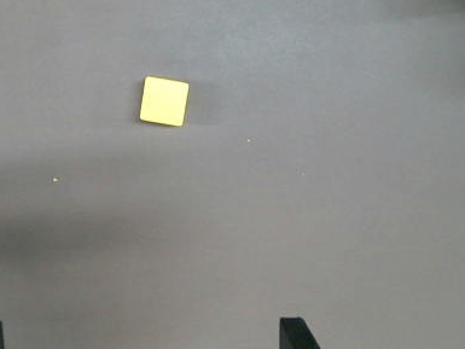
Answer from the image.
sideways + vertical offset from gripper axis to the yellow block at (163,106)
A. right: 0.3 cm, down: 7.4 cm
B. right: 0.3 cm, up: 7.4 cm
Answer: B.
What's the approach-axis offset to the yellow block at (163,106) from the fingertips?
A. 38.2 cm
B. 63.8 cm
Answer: A.
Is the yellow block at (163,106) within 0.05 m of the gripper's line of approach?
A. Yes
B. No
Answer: B.
